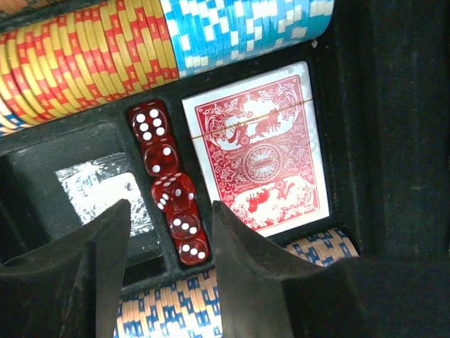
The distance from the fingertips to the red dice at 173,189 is 1.7 cm.
